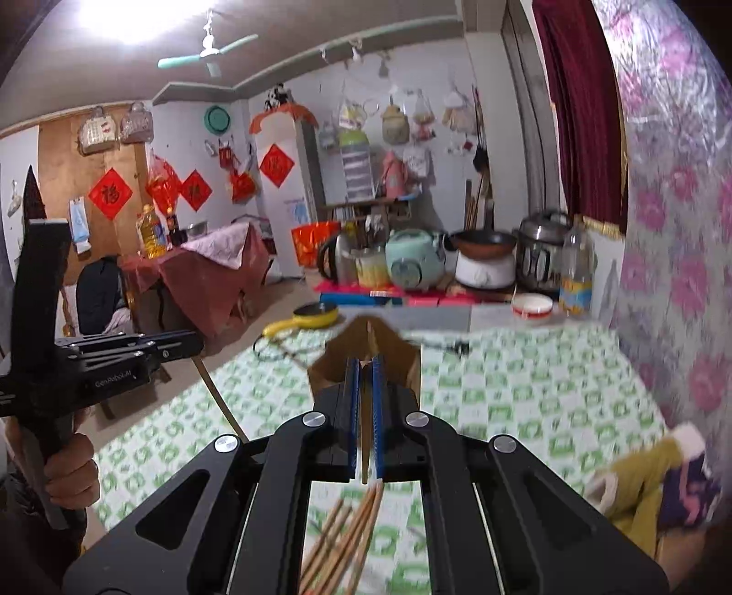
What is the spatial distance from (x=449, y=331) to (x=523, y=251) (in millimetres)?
426

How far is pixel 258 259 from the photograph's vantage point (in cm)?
205.3

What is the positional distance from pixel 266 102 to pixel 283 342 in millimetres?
2554

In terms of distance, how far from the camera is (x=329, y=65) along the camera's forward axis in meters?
2.114

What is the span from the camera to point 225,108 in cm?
243.3

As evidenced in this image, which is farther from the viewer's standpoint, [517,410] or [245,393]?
[245,393]

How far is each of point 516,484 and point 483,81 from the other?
251.3cm

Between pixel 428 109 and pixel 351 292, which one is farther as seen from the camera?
pixel 428 109

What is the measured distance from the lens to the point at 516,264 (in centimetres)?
91.9

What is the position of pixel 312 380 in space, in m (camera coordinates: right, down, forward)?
(-0.075, 0.120, 0.371)

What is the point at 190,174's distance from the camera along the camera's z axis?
2226 millimetres

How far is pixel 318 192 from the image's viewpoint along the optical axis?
2.616m

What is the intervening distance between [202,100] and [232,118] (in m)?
0.480

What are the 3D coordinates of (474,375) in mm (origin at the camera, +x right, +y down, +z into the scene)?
(215, 164, 517)

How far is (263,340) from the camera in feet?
2.626

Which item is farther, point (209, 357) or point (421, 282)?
point (209, 357)

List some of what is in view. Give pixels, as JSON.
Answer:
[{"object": "plush toy", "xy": [650, 476]}]

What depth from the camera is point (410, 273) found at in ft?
3.256
